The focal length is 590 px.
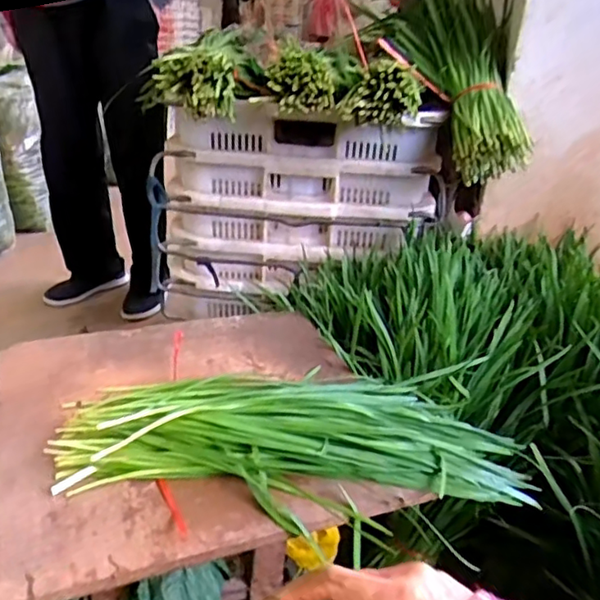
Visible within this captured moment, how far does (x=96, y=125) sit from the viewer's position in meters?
1.488

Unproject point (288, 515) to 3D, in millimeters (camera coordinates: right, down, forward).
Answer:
(-10, 199, 550)

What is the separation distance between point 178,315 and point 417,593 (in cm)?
85.3

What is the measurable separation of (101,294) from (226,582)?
120.1cm

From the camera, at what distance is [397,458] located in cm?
60.8

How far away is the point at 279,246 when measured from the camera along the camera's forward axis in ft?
3.329

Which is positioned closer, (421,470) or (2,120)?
(421,470)

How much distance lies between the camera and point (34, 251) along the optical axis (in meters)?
2.003

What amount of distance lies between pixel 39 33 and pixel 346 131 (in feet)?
2.700

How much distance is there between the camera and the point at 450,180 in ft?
3.388

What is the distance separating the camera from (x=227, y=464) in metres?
0.577

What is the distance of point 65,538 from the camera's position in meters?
0.520

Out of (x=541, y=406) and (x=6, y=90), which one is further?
(x=6, y=90)

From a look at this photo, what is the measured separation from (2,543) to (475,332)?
64.0cm

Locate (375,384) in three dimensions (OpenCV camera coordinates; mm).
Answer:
(89, 100, 705)

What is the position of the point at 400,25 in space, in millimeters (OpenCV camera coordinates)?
(175, -478, 1036)

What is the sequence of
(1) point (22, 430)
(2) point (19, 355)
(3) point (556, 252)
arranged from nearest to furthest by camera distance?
(1) point (22, 430)
(2) point (19, 355)
(3) point (556, 252)

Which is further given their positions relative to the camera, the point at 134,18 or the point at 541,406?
the point at 134,18

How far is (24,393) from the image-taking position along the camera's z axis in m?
0.695

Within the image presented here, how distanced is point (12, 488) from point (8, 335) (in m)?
0.969

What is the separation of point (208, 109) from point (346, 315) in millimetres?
368

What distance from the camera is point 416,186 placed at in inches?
40.39

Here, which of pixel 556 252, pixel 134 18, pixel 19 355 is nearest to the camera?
pixel 19 355
